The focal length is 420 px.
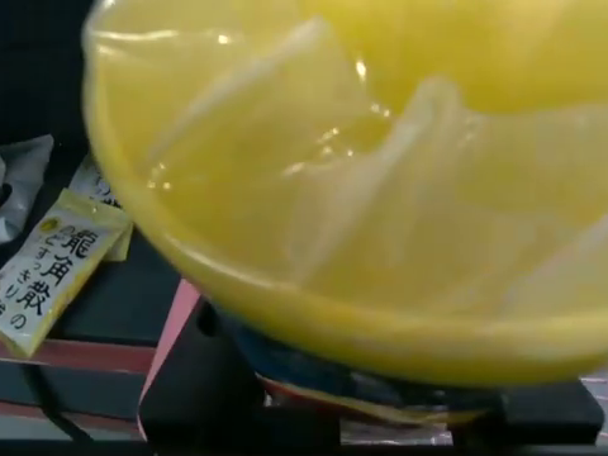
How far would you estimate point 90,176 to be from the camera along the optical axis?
0.565 m

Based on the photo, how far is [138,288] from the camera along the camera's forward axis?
1.554 ft

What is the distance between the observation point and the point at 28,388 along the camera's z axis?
88.3 centimetres

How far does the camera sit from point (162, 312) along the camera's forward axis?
452 millimetres

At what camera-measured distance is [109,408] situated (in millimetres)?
826

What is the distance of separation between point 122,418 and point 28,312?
462mm

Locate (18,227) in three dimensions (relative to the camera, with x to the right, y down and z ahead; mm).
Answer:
(-374, -1, 550)

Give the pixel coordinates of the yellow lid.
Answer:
[389, 190]

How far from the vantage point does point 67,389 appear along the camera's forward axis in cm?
86.2

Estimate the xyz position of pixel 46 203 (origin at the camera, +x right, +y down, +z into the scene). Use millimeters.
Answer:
(-356, -34, 580)

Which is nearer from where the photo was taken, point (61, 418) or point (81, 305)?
point (81, 305)

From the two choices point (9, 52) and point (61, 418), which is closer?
point (9, 52)

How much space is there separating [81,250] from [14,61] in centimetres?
25.3

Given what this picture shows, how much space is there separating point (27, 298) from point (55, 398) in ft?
1.697

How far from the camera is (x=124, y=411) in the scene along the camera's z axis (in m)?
0.821

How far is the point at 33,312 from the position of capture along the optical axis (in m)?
0.458

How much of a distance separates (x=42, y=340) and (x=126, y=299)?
0.093m
